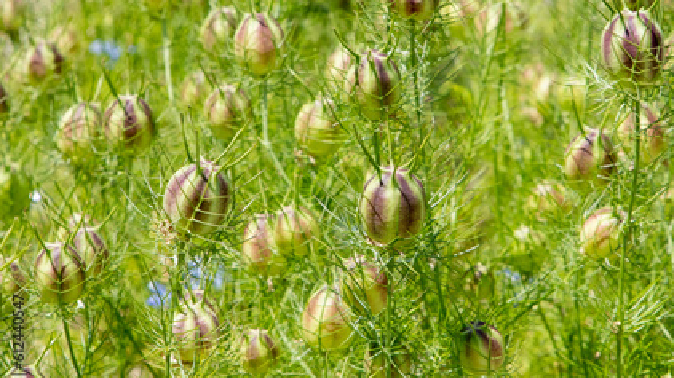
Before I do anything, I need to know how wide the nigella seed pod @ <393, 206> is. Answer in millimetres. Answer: Maybe 22 mm.
